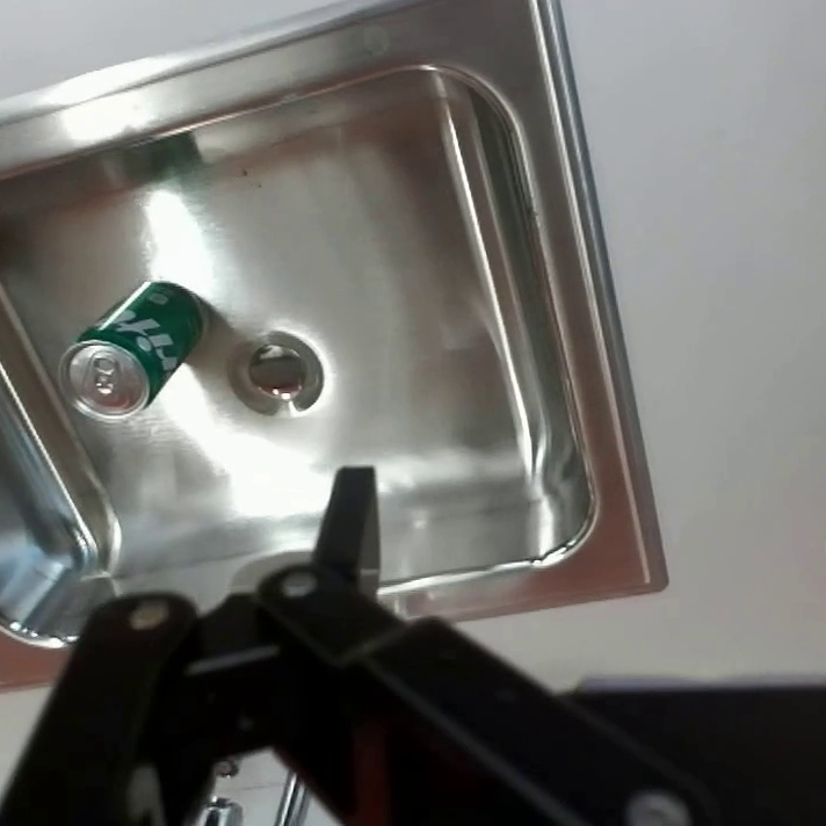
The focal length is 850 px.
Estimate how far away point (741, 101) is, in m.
0.404
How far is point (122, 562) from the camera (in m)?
0.650
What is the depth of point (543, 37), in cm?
39.4
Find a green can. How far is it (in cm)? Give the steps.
Position in the image: (127, 354)
Edge pixels: (102, 318), (165, 381)
Apparent span = sqrt((165 - 102)^2 + (381 - 318)^2) = 89 px
Physical span ≈ 5.3 cm
Depth = focal length * physical span / apparent span = 850 * 5.3 / 89 = 50.6 cm
